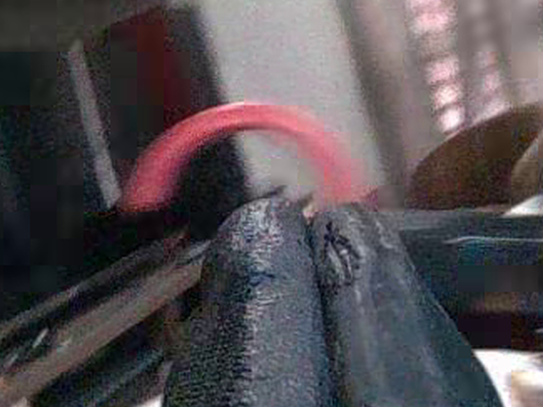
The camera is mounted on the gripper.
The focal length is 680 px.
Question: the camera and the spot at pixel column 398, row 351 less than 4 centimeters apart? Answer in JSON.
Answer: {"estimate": false}

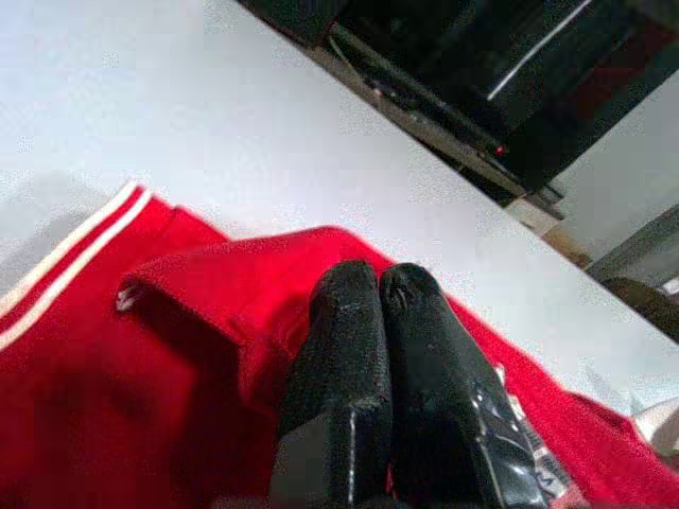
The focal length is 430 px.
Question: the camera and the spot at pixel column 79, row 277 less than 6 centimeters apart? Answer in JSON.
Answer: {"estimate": false}

